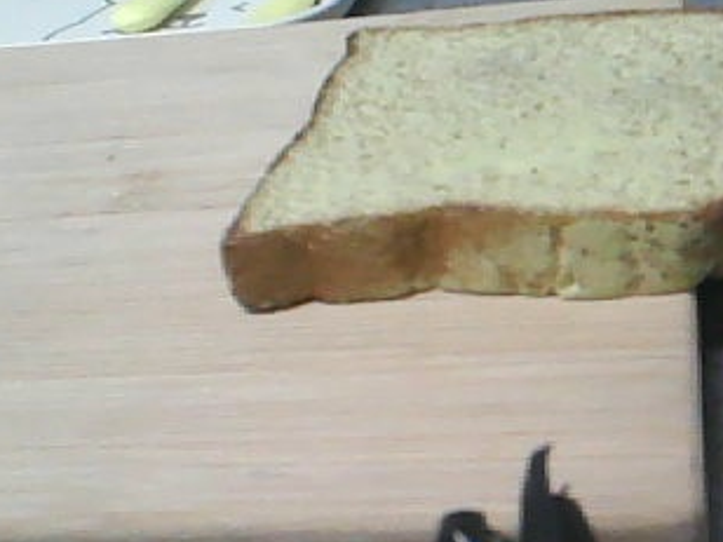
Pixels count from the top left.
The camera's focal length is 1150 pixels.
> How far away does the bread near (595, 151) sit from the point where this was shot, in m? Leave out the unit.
0.250
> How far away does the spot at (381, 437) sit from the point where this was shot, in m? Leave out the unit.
0.207
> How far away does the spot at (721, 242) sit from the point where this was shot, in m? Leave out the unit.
0.222
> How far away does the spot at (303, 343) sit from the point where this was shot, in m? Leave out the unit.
0.238
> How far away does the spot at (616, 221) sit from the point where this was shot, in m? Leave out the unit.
0.224
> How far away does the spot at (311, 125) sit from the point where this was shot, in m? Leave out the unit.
0.287
